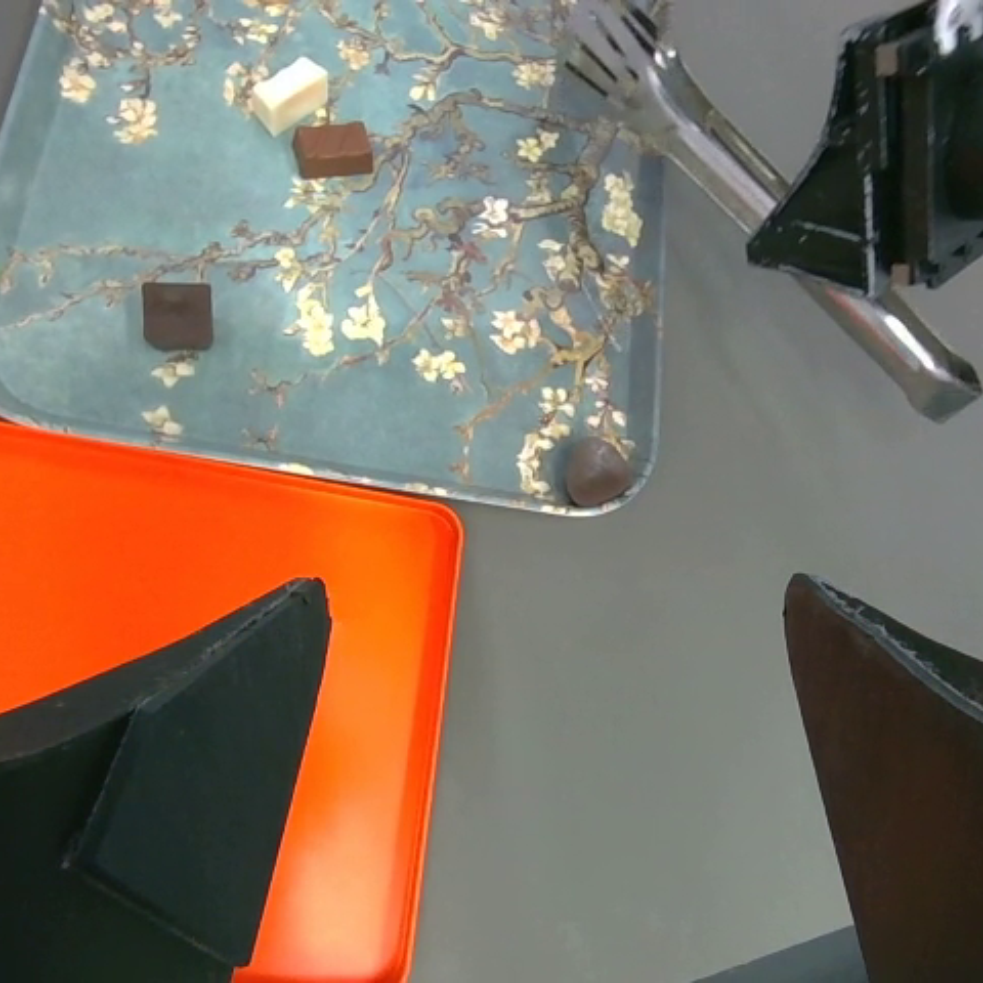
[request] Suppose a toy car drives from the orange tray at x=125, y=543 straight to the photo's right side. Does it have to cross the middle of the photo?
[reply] yes
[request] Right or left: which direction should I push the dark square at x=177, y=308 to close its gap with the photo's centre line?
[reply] right
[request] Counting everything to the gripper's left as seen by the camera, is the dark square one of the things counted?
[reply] yes
